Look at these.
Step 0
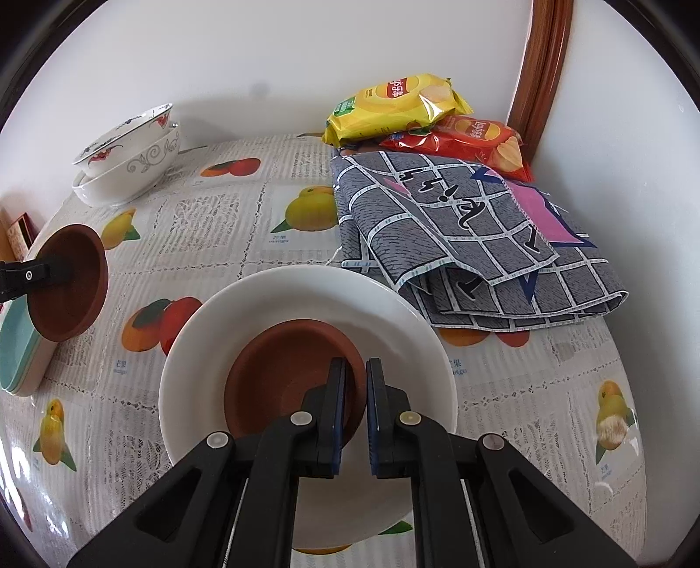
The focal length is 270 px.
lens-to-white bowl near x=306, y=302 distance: 5 inches
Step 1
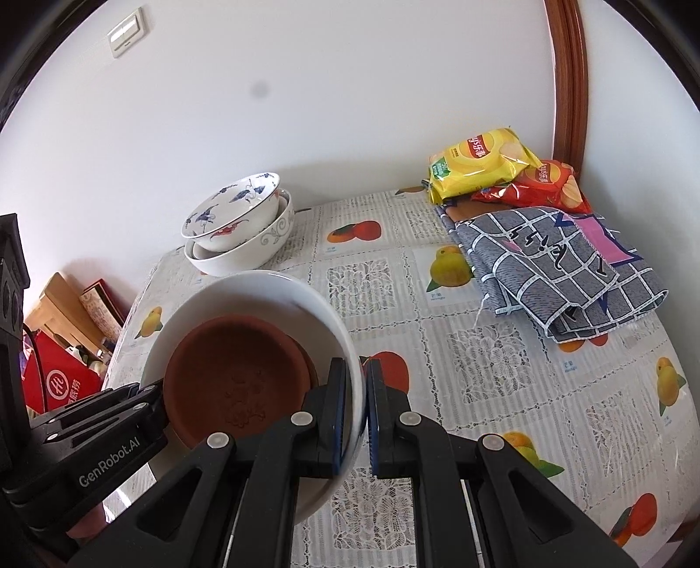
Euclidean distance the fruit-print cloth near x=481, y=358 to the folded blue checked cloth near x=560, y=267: 6 inches
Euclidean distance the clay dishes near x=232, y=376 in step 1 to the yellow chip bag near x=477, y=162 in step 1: 16 inches
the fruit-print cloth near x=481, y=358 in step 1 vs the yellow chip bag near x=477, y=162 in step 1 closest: The fruit-print cloth
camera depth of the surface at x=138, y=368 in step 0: 6 inches
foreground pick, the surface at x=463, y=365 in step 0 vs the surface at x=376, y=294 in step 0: The surface at x=376, y=294 in step 0
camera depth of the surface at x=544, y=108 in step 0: 12 inches
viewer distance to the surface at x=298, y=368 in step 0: 5 inches
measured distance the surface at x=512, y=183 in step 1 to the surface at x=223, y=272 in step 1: 18 inches
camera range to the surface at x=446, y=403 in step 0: 4 inches
